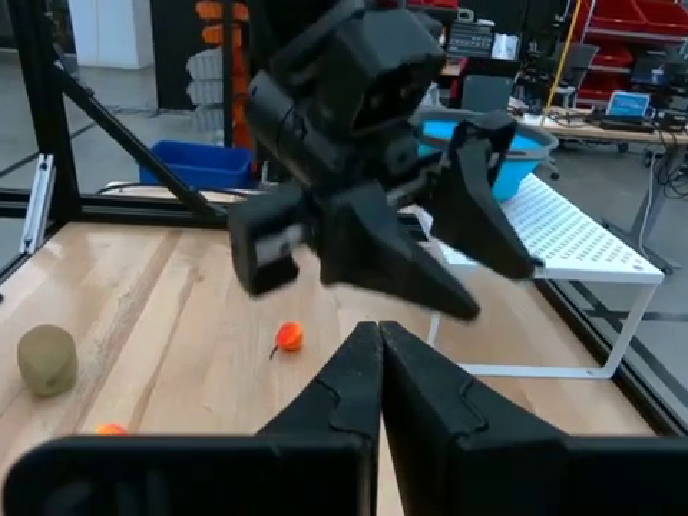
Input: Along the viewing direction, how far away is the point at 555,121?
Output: 2.33 m
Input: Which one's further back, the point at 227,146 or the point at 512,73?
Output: the point at 227,146
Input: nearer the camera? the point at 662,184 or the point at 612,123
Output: the point at 612,123
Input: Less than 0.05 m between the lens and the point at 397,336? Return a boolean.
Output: false
